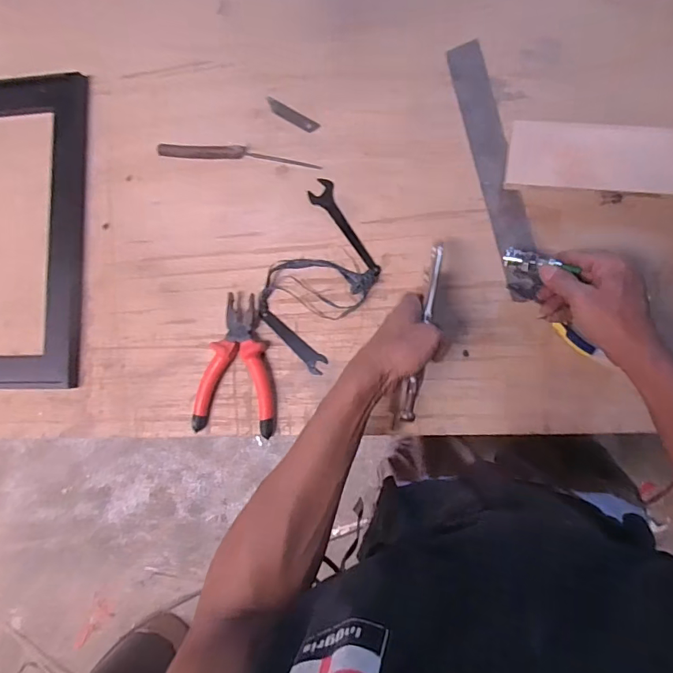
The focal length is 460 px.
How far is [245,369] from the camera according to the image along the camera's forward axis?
618 millimetres

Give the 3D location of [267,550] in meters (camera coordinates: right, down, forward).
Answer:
(-0.056, 0.174, 0.375)

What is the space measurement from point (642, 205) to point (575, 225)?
7.5cm

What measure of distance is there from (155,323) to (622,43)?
694mm

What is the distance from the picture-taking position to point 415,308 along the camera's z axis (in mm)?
485

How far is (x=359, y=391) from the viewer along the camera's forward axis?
424mm

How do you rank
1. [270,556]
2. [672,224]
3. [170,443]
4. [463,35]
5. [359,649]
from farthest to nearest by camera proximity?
[170,443], [463,35], [672,224], [270,556], [359,649]

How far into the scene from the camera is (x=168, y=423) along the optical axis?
620 millimetres

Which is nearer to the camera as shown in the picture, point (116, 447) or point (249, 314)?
point (249, 314)

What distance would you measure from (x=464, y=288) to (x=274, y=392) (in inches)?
11.00

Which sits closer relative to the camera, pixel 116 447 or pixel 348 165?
pixel 348 165

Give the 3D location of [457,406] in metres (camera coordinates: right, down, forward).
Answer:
(0.150, 0.087, 0.573)

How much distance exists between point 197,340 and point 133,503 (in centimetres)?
107.5

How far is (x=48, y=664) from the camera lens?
4.703ft

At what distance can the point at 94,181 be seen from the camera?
2.159ft

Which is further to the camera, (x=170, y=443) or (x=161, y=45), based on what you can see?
(x=170, y=443)

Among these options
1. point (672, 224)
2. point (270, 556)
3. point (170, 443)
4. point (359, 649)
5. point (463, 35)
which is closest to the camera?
point (359, 649)

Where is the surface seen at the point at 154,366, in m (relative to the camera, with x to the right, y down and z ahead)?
(-0.252, 0.042, 0.639)

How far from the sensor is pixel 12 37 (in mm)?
697

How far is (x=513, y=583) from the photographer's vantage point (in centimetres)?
34.3

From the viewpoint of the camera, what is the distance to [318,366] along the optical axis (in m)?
0.603

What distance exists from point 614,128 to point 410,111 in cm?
24.6

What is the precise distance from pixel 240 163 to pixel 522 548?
1.840 ft
